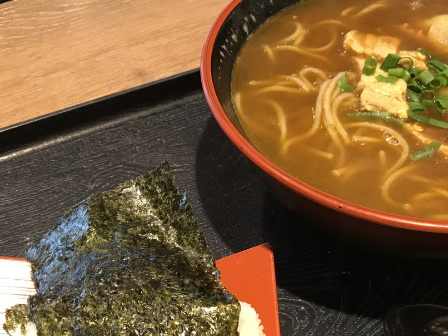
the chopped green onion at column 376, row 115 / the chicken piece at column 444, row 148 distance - 3.5 centimeters
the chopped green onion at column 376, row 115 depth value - 37.8 centimeters
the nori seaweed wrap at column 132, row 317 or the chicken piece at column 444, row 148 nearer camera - the nori seaweed wrap
